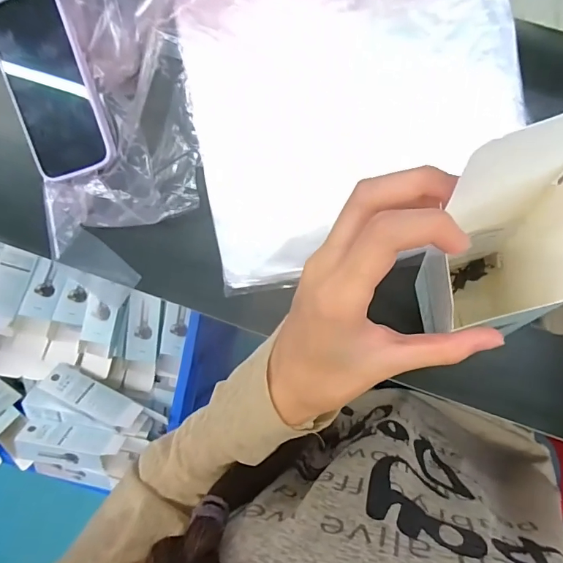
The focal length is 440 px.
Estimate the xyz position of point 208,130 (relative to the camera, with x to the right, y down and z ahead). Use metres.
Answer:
(-0.060, -0.127, 0.388)

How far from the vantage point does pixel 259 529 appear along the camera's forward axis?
0.807 feet

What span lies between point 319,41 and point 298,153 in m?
0.08

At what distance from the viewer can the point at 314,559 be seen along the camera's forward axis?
223mm

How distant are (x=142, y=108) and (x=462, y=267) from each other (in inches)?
11.57

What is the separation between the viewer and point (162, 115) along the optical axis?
39.3 cm

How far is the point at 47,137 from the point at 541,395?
500 mm

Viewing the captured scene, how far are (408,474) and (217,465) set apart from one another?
135 millimetres

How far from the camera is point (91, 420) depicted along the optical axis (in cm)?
86.6

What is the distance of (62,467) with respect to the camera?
890 mm

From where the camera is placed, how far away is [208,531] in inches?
9.26

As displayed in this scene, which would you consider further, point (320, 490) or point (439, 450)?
point (439, 450)

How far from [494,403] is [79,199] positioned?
1.387 ft

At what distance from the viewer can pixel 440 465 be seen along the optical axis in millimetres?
341

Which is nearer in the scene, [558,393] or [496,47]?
[496,47]

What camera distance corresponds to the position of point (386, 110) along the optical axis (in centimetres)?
35.5

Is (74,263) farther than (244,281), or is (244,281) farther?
(74,263)

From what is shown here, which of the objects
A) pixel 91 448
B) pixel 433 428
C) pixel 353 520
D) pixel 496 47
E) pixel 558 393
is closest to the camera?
pixel 353 520

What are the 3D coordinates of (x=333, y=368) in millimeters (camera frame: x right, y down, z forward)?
(26, 44, 214)

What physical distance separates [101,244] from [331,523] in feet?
1.07

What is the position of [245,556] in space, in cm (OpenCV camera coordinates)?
(-1.9, 14.8, 22.7)

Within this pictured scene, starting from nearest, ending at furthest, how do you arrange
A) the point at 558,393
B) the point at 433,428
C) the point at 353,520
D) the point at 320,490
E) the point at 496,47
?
the point at 353,520, the point at 320,490, the point at 496,47, the point at 558,393, the point at 433,428

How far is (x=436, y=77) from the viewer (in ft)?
1.10
